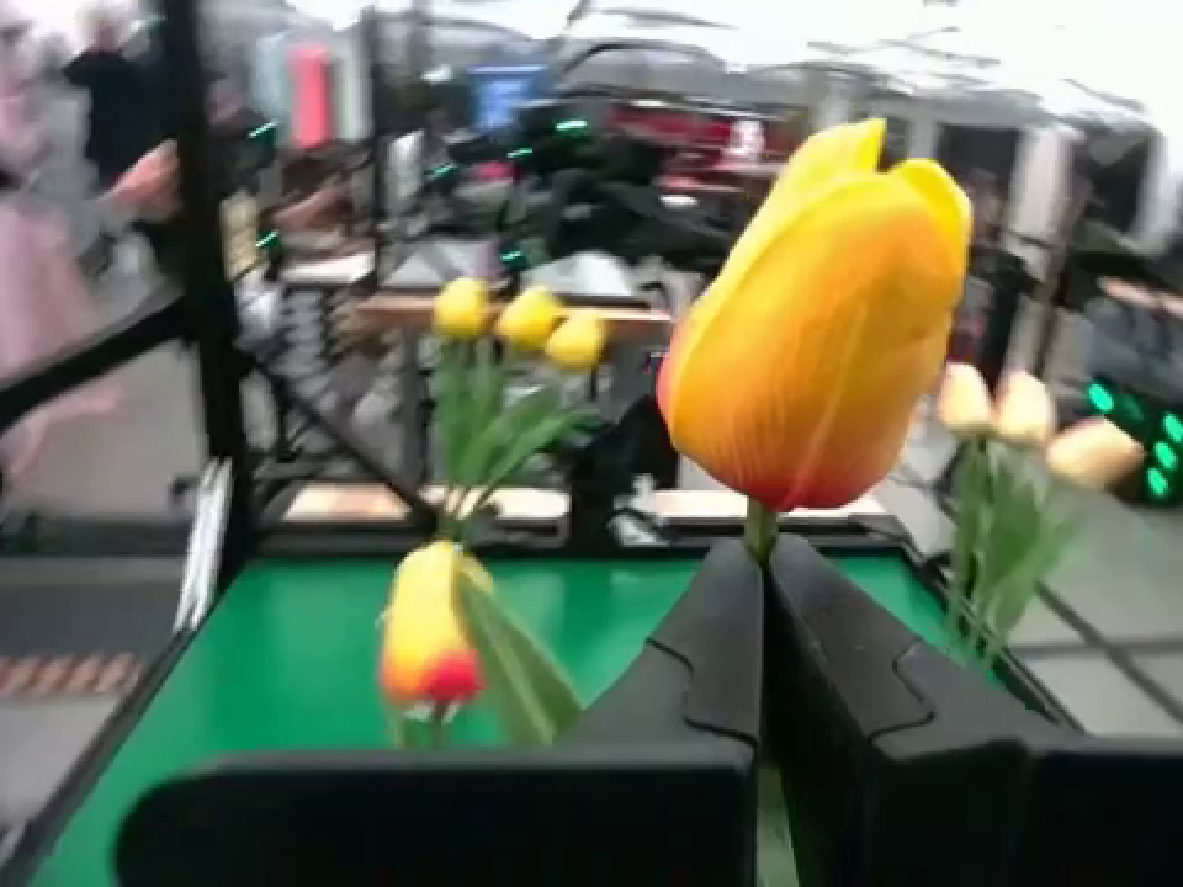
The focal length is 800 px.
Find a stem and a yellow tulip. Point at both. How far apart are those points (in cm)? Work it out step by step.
Stem: pixel (757, 516), depth ≈ 10.5 cm
Yellow tulip: pixel (807, 348), depth ≈ 9.2 cm
Gap across the image ≈ 2.1 cm
Depth gap = 10.5 − 9.2 = 1.3 cm
Straight-line distance = √(gap across the image² + depth gap²) = √(2.1² + 1.3²) = 2.5 cm
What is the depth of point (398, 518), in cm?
90.7
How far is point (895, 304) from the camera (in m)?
0.09
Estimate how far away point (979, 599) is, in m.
0.49
